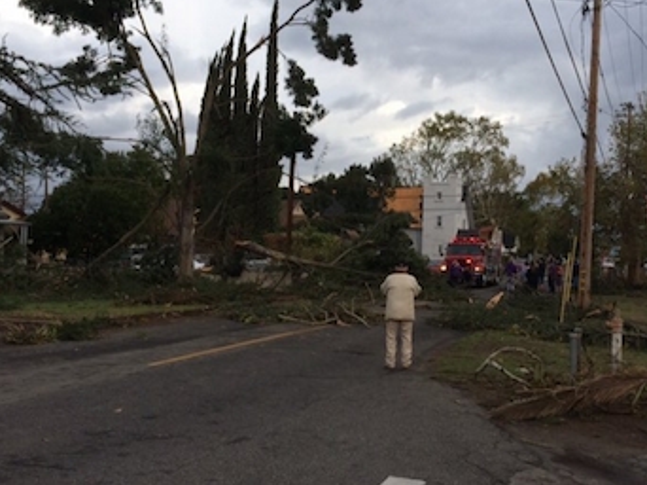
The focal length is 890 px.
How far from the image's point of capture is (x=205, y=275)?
1313 inches

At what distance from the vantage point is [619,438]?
29.4 feet

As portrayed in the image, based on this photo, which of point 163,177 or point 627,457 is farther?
point 163,177

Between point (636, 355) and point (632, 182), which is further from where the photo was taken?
point (632, 182)

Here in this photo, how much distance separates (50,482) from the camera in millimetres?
6477

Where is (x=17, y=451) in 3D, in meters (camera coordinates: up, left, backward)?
(-1.70, 2.48, -7.35)

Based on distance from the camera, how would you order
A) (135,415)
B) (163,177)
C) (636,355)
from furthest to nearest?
(163,177) → (636,355) → (135,415)

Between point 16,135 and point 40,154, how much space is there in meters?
0.90

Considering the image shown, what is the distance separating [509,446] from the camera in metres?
8.27

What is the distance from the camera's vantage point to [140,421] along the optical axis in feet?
28.5

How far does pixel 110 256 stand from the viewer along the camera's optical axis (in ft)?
94.0

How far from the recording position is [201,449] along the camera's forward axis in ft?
24.9

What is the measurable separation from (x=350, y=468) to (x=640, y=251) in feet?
127

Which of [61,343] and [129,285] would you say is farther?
[129,285]

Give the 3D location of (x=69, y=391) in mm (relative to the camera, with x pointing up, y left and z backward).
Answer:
(-1704, 2917, -10328)

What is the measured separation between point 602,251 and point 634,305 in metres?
12.7

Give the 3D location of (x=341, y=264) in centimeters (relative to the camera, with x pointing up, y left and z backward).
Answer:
(-67, -56, -2723)

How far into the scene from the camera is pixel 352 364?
44.3ft

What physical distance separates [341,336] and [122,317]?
211 inches

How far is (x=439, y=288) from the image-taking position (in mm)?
28541

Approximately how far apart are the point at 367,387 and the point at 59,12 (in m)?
22.0

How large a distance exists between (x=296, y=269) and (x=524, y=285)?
14.5 metres

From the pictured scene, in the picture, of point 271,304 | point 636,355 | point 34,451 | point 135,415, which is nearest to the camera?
point 34,451
